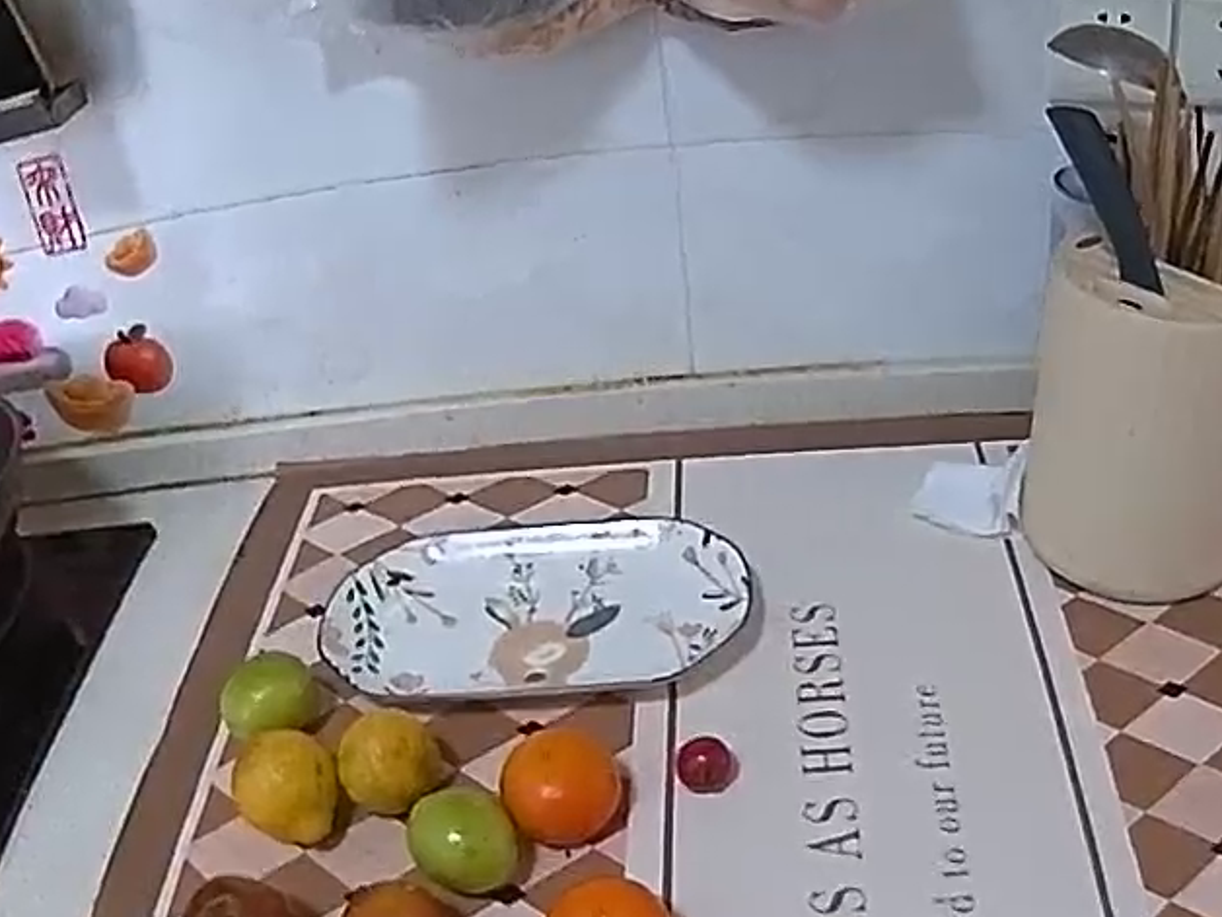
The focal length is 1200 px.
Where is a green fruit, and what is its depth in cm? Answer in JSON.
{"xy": [269, 692], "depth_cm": 69.4}
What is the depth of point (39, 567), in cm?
88.7
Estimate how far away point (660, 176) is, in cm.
80.1
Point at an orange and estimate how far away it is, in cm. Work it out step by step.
Pixel: (567, 781)
Edge pixels: (535, 732), (591, 843)
Size in pixels = sqrt((591 - 535)^2 + (843 - 732)^2) = 124 px
Physical size ≈ 6.6 cm
Depth = focal length * physical size / size in pixels = 1200 * 6.6 / 124 = 63.9 cm
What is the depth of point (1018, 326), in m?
0.87
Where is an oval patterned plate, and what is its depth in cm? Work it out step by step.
Pixel: (368, 625)
Edge pixels: (320, 627), (758, 595)
Size in pixels = sqrt((758 - 320)^2 + (627 - 595)^2) = 439 px
Physical size ≈ 28.5 cm
Depth = focal length * physical size / size in pixels = 1200 * 28.5 / 439 = 77.9 cm
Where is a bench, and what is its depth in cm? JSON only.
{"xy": [220, 534], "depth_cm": 89.5}
